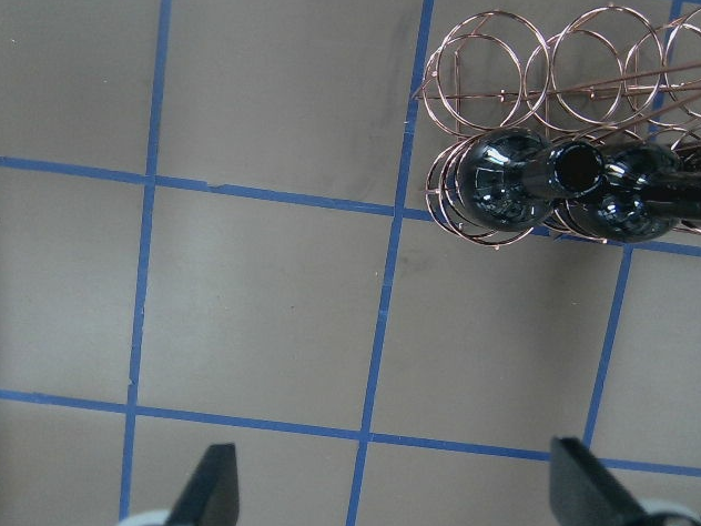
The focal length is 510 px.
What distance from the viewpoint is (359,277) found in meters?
0.517

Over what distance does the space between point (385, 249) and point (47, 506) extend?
0.457m

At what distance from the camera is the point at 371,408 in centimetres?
53.9

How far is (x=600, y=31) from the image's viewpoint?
484 millimetres

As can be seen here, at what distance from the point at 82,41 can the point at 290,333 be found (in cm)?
34.1

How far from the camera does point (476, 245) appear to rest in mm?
513

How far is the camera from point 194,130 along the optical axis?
49.3cm

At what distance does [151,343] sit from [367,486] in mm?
274

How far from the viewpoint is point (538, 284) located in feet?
1.705

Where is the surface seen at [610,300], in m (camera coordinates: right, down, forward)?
(0.267, 0.038, 0.523)

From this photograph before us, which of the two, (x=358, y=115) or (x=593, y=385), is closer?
(x=358, y=115)

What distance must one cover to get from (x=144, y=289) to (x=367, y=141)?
0.266 metres

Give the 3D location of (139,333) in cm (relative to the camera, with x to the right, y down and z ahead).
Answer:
(-21.5, 7.2, 52.4)

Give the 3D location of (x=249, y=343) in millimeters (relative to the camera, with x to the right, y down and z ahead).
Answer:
(-104, 82, 527)

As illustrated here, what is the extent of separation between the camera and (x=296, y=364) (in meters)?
0.531

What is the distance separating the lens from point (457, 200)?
415 millimetres

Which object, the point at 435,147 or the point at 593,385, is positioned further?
the point at 593,385

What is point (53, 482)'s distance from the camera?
0.549 metres

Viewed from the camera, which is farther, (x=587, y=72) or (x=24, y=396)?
(x=24, y=396)

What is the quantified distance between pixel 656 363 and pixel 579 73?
1.009 feet

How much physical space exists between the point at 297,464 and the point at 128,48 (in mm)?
449
